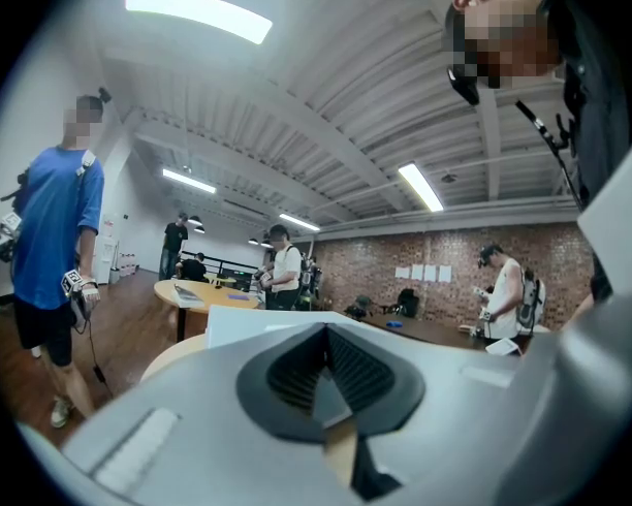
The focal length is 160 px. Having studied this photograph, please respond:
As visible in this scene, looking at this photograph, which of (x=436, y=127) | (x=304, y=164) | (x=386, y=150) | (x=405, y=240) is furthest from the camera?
(x=405, y=240)

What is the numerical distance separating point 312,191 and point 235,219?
2.826 meters

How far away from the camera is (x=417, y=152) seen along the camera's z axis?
66.44 inches

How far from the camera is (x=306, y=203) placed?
3300mm

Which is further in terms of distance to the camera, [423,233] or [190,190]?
[190,190]

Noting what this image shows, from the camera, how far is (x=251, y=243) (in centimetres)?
482.8

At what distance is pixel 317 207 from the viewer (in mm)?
3362

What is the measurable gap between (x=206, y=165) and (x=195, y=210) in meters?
1.899

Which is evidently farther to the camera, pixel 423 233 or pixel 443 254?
pixel 423 233

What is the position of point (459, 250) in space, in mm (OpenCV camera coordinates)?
(2583, -29, 2221)

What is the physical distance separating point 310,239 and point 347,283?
7.076 feet

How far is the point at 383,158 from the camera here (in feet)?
6.555

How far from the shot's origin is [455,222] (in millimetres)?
2295

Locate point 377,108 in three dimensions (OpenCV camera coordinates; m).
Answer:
(0.666, -1.581, 1.259)

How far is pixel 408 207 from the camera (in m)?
2.950

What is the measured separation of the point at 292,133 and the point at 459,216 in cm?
313.8

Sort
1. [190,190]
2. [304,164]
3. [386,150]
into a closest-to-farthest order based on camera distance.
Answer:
[386,150], [304,164], [190,190]

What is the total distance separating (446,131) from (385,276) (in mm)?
2877

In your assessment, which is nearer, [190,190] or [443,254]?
[443,254]

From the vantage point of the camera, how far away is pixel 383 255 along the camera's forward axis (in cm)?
348.2

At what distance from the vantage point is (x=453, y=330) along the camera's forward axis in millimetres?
1186

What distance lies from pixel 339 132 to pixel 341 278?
350.1 cm

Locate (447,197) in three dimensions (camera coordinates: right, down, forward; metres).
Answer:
(2.543, -1.058, 2.366)
